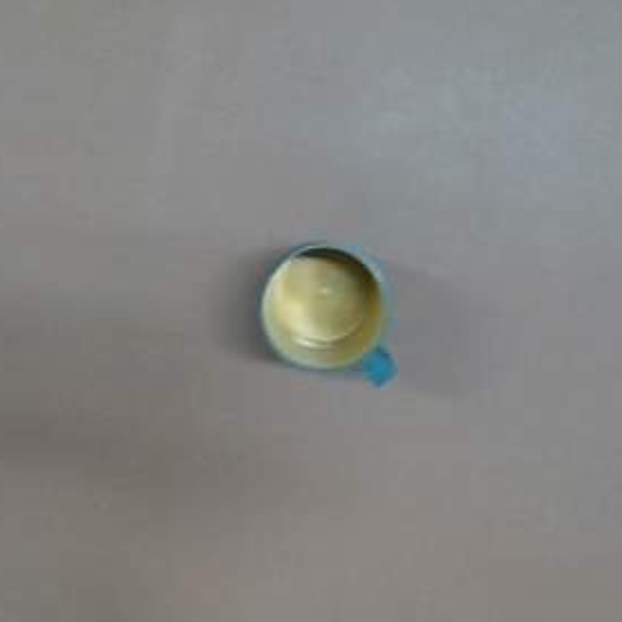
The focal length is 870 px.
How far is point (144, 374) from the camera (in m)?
0.66
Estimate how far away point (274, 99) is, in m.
0.61
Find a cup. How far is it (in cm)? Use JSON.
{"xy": [327, 294], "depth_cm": 63.4}
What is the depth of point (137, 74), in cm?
61.1
